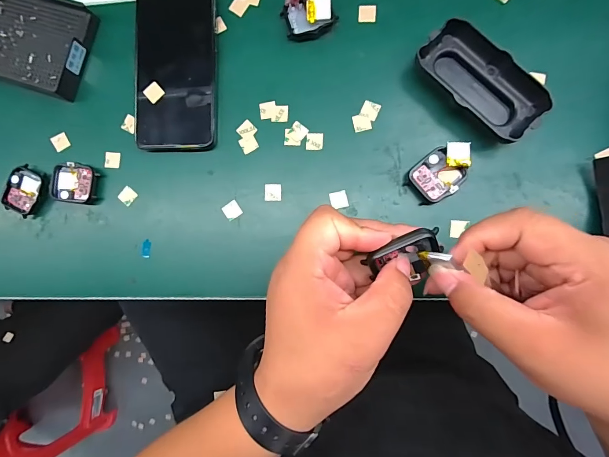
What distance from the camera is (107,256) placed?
0.325 metres

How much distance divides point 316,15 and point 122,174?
0.781 ft

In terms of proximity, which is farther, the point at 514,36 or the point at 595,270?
the point at 514,36

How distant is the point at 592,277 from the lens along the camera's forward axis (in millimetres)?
170

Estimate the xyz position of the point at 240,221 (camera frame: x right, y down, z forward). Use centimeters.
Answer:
(-6.3, -0.7, 32.0)

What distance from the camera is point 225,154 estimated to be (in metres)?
0.323

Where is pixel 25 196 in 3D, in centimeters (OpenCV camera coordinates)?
(-28.1, -3.3, 32.3)

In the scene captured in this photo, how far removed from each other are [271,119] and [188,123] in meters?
0.079

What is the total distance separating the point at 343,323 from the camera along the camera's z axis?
0.188m

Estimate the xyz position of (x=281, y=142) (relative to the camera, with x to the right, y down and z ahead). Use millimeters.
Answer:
(-24, -82, 322)

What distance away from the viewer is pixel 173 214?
325mm

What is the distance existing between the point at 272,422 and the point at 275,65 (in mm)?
298

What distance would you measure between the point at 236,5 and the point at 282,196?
0.193 meters

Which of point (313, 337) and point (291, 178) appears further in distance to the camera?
point (291, 178)

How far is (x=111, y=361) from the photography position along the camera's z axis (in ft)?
3.398

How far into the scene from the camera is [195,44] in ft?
1.028

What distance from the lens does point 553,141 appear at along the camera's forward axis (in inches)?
12.56

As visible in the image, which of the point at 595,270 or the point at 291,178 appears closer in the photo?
the point at 595,270

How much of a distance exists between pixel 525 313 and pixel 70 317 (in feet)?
2.557

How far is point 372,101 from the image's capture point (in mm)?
321

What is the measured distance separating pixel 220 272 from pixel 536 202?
28.9 cm
